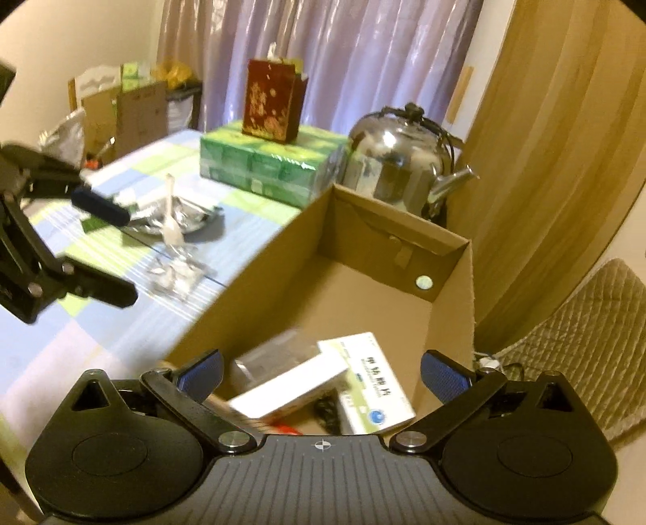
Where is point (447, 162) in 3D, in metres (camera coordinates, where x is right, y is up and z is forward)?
(0.239, 0.215, 0.503)

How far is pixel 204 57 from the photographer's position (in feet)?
4.07

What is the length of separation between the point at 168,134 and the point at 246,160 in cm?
109.0

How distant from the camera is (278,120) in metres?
0.52

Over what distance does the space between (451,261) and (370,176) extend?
9.69 inches

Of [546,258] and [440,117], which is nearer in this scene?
[546,258]

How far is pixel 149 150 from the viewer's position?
64.4 centimetres

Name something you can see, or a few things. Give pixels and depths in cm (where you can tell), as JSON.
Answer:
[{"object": "white plastic spoon", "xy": [170, 218], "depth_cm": 41.6}, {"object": "crumpled foil packet", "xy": [190, 218], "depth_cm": 43.9}, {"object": "open cardboard box", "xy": [250, 275], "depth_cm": 27.7}, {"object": "shrink-wrapped green pack", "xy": [271, 166], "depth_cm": 52.9}, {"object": "steel kettle", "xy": [396, 162], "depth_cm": 51.9}, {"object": "clear blister pack", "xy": [174, 275]}]

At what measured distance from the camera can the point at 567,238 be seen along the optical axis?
575 millimetres

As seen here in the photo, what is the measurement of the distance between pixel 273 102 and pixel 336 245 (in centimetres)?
30.3

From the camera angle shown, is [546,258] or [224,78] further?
[224,78]

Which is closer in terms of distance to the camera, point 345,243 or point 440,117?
point 345,243

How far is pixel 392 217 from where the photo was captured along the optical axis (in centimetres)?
39.7

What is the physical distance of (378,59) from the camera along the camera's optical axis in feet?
3.56

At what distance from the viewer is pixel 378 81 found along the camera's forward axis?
1.15 metres

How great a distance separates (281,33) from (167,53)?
792mm

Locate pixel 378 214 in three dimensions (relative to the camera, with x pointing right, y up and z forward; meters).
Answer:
(0.080, 0.085, 0.403)

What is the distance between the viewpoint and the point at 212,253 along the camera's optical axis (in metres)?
0.44
